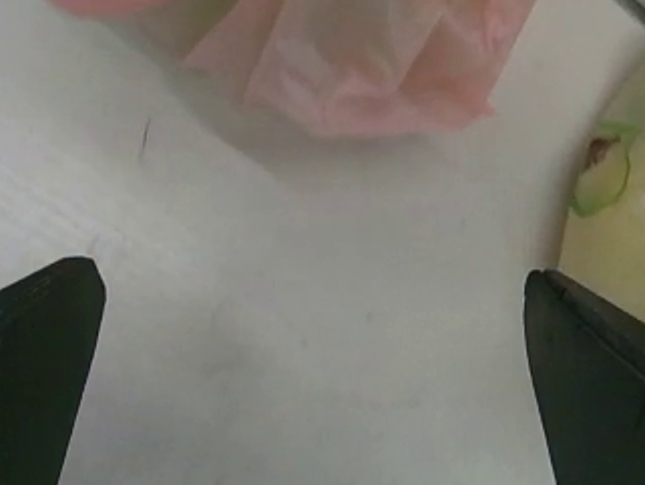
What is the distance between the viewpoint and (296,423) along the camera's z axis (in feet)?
1.01

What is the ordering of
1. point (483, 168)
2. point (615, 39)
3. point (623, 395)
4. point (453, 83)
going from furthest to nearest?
point (615, 39) > point (483, 168) > point (453, 83) > point (623, 395)

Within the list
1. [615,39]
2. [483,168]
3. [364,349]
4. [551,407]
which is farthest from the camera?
[615,39]

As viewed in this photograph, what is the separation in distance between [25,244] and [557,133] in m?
0.23

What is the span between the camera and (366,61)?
0.810 ft

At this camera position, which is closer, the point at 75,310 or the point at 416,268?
the point at 75,310

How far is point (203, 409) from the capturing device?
0.980 feet

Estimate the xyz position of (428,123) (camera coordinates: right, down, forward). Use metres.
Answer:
(0.037, -0.041, 0.269)

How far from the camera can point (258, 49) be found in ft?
0.82

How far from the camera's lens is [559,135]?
0.35 metres

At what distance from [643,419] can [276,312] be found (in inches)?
8.84

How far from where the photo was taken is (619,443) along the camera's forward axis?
10.0cm

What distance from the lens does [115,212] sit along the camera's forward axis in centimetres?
29.6

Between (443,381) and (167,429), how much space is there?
0.11m

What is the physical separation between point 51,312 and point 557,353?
0.08m

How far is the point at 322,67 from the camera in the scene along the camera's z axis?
0.814ft

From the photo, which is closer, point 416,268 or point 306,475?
point 306,475

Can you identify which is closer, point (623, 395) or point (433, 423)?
point (623, 395)

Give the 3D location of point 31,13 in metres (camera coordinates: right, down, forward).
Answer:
(-0.110, -0.086, 0.294)

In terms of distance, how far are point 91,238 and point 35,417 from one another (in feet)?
0.58

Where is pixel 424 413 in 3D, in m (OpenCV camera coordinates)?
(0.042, 0.069, 0.324)

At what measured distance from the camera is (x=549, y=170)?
0.35 meters

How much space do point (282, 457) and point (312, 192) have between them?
0.338 feet
